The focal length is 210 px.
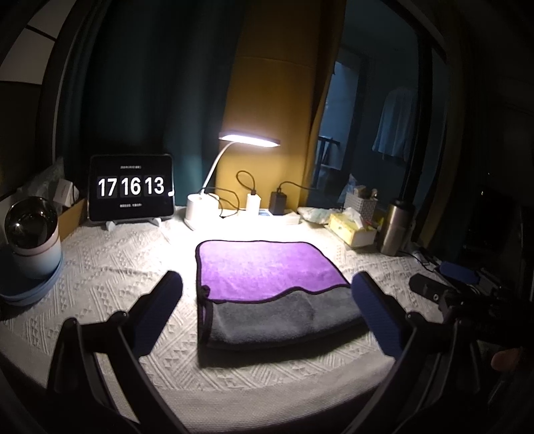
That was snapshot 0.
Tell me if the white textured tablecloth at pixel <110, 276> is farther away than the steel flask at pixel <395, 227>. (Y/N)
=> N
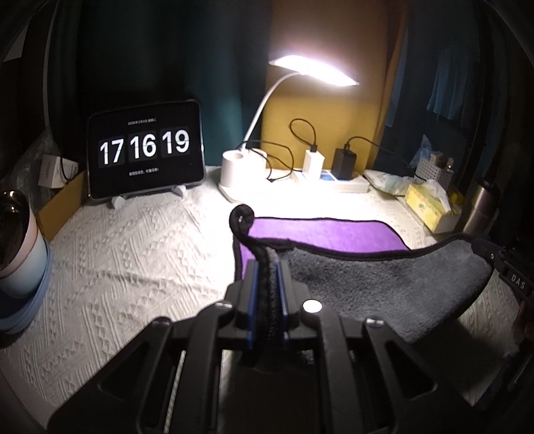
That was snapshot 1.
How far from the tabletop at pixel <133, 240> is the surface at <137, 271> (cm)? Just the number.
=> 6.5
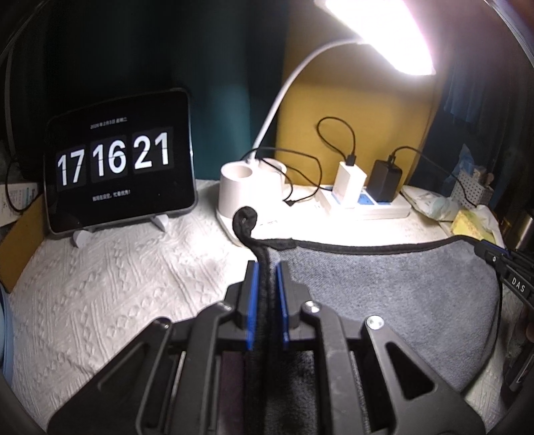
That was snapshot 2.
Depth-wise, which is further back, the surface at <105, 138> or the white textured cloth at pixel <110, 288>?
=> surface at <105, 138>
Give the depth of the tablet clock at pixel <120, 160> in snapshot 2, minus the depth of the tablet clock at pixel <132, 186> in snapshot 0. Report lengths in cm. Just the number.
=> -23.3
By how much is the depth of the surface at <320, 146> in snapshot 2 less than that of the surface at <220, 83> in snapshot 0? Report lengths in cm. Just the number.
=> 16.8
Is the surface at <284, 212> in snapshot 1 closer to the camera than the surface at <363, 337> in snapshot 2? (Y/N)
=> N
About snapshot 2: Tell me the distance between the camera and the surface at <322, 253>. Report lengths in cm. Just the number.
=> 14.8
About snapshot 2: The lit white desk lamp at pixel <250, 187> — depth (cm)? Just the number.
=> 24.8
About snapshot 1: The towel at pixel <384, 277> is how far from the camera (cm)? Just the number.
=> 13.3
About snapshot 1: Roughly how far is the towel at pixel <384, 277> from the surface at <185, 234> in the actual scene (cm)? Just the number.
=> 26.3
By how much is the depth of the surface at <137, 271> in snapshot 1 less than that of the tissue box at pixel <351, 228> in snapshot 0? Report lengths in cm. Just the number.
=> 29.1
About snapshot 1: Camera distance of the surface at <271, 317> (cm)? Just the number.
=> 9.8
